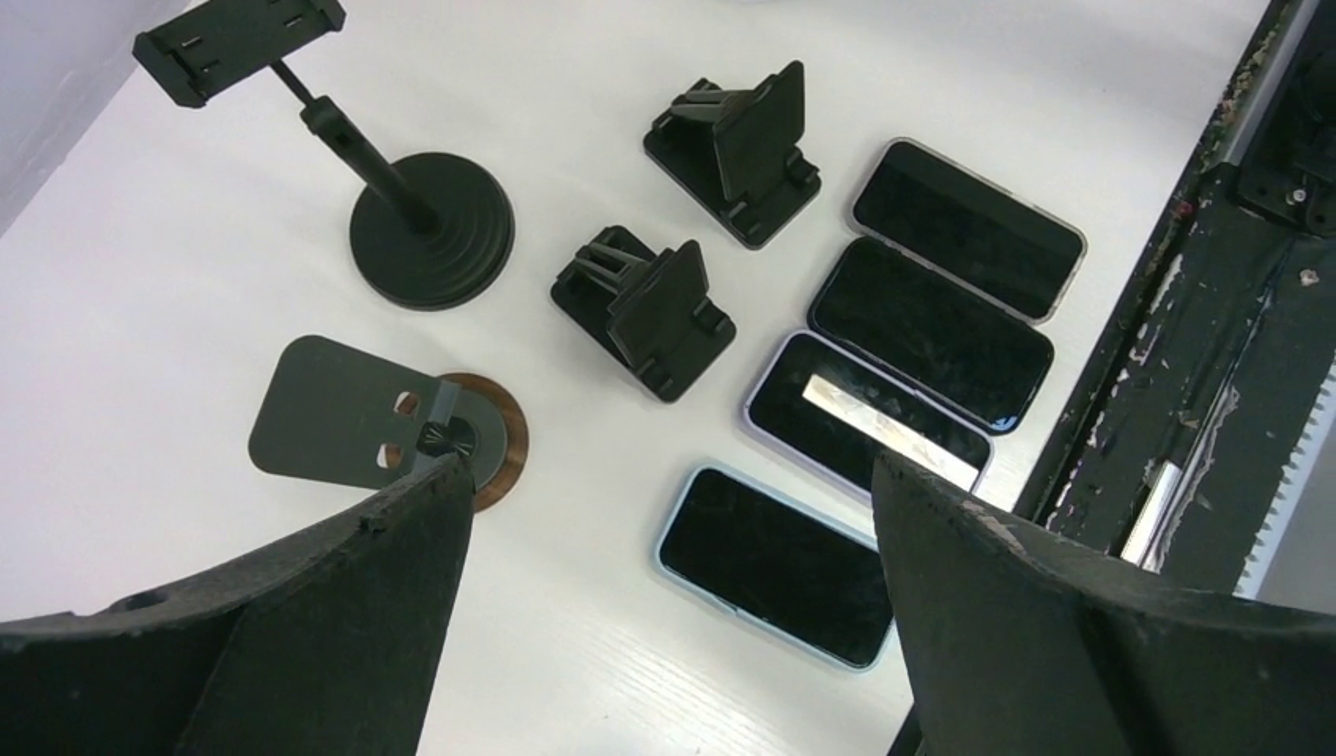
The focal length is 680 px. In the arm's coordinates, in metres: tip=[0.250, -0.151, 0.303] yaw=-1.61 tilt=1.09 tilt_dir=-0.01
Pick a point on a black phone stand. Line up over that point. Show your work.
Black phone stand: pixel (627, 292)
Where the gripper would land: (705, 501)
Gap right in the picture ≈ -0.037 m
Gap up in the picture ≈ 0.110 m
Picture right, in the arm's axes = (cos(yaw), sin(yaw)) = (cos(-1.61), sin(-1.61)) = (-0.039, -0.999)
Picture up, in the arm's axes = (-sin(yaw), cos(yaw)) = (0.999, -0.039)
Move = gap right · picture right + gap up · picture up = -0.037 · (-0.039, -0.999) + 0.110 · (0.999, -0.039) = (0.111, 0.033) m
Target = tip + move = (0.250, -0.151) + (0.111, 0.033) = (0.361, -0.118) m
Length of the move = √(0.111² + 0.033²) = 0.116 m
Lined up before moving (within 0.02 m)? 0.116 ≥ 0.02, so no
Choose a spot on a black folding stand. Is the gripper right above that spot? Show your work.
Black folding stand: pixel (434, 219)
Where the gripper would land: (705, 501)
Gap right in the picture ≈ -0.177 m
Gap up in the picture ≈ 0.187 m
Picture right, in the arm's axes = (cos(yaw), sin(yaw)) = (cos(-1.61), sin(-1.61)) = (-0.039, -0.999)
Picture up, in the arm's axes = (-sin(yaw), cos(yaw)) = (0.999, -0.039)
Move = gap right · picture right + gap up · picture up = -0.177 · (-0.039, -0.999) + 0.187 · (0.999, -0.039) = (0.194, 0.170) m
Target = tip + move = (0.250, -0.151) + (0.194, 0.170) = (0.444, 0.019) m
Length of the move = √(0.194² + 0.170²) = 0.258 m
Lined up (within 0.02 m)? 0.258 ≥ 0.02, so no
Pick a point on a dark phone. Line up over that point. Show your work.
Dark phone: pixel (887, 311)
Where the gripper would land: (705, 501)
Gap right in the picture ≈ 0.121 m
Gap up in the picture ≈ 0.121 m
Picture right, in the arm's axes = (cos(yaw), sin(yaw)) = (cos(-1.61), sin(-1.61)) = (-0.039, -0.999)
Picture up, in the arm's axes = (-sin(yaw), cos(yaw)) = (0.999, -0.039)
Move = gap right · picture right + gap up · picture up = 0.121 · (-0.039, -0.999) + 0.121 · (0.999, -0.039) = (0.116, -0.126) m
Target = tip + move = (0.250, -0.151) + (0.116, -0.126) = (0.366, -0.277) m
Length of the move = √(0.116² + (-0.126)²) = 0.171 m
Lined up before moving (within 0.02 m)? 0.171 ≥ 0.02, so no
